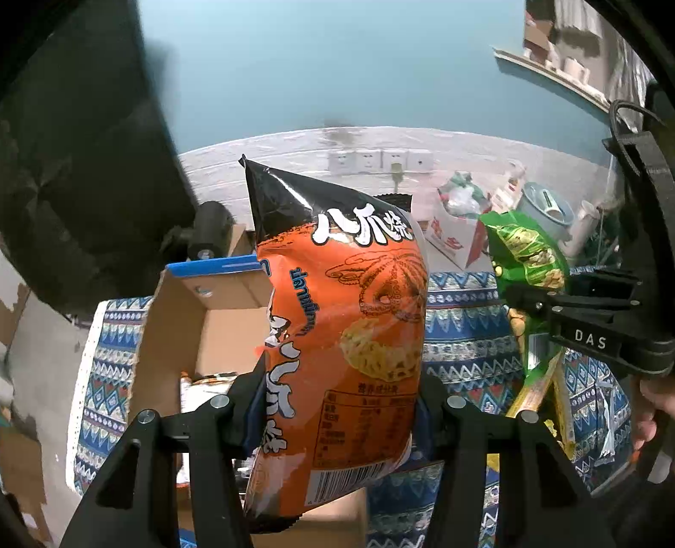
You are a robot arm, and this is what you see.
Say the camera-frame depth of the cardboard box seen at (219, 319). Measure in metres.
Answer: approximately 0.354 m
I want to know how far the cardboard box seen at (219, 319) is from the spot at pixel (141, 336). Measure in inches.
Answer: approximately 5.5 in
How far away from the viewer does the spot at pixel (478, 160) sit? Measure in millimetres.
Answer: approximately 753 mm
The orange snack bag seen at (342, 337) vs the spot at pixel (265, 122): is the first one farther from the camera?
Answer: no
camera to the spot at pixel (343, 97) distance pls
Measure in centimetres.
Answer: approximately 62.0 cm
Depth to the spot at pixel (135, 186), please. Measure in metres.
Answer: approximately 0.516 m
